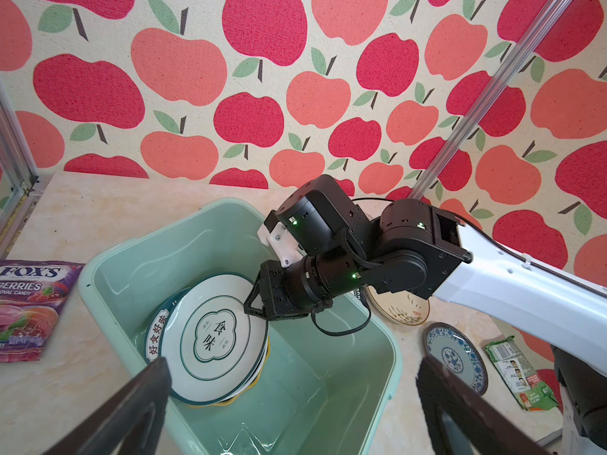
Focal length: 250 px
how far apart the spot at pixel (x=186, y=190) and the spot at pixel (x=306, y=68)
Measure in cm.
43.3 cm
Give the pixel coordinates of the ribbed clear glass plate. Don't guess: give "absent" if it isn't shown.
absent
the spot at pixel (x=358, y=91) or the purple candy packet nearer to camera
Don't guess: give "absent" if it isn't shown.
The purple candy packet
